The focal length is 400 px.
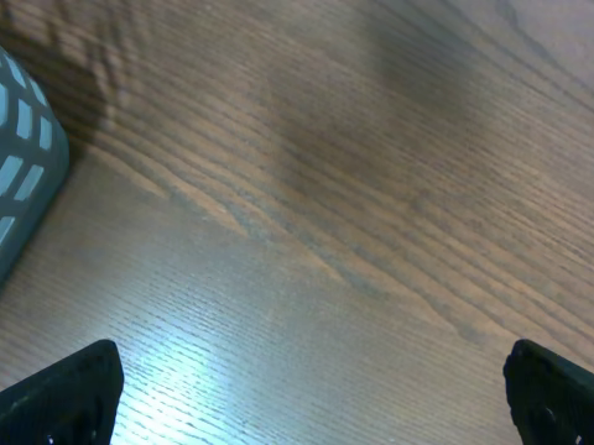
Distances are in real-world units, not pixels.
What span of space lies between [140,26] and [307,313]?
9.11 inches

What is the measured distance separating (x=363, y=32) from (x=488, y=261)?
0.621 ft

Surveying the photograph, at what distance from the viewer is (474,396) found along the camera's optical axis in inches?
10.84

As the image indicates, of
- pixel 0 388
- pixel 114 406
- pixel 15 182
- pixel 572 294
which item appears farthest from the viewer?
pixel 572 294

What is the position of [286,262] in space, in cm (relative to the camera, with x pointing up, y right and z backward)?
(-2.8, -0.7, -27.6)

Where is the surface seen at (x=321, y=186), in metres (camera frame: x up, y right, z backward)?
(0.025, 0.017, -0.281)

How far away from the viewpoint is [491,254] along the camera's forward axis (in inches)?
11.18

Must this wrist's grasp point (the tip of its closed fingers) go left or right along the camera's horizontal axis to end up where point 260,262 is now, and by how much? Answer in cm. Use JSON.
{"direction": "left", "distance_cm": 2.7}

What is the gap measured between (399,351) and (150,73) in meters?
0.259

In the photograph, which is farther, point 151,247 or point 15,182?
point 151,247

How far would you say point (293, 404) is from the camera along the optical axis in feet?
0.882

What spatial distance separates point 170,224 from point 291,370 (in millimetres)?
128

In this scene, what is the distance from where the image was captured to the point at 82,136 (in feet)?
0.903

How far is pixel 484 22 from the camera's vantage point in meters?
0.298

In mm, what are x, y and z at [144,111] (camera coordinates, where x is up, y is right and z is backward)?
(76, -105, -279)

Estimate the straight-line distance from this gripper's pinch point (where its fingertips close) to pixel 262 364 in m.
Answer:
0.187

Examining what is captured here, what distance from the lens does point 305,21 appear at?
0.290m

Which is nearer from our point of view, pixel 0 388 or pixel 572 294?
pixel 0 388

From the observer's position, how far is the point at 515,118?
293mm

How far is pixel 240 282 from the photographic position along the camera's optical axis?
0.897 ft

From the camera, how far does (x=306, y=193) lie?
0.280 metres

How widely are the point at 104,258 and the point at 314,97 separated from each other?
18.1cm

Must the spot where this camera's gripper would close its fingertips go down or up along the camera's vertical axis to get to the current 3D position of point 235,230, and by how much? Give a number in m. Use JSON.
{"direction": "up", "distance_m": 0.028}

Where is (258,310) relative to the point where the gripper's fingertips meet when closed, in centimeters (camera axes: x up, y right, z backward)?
(-2.6, -2.8, -17.7)

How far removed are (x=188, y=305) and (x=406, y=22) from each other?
0.842 ft

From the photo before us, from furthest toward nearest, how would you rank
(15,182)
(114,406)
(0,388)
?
(0,388)
(15,182)
(114,406)
